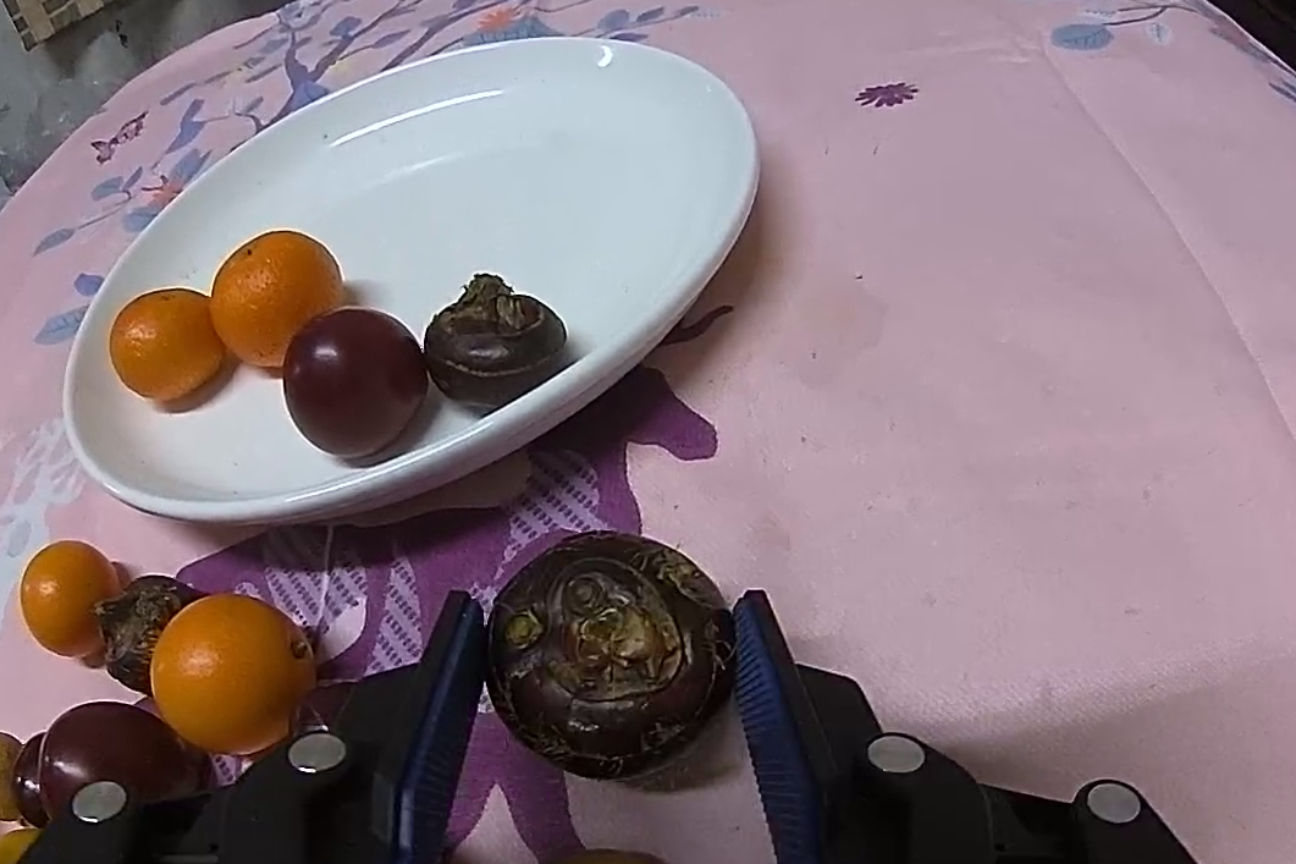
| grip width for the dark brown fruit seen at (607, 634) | 40 mm |
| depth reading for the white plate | 263 mm |
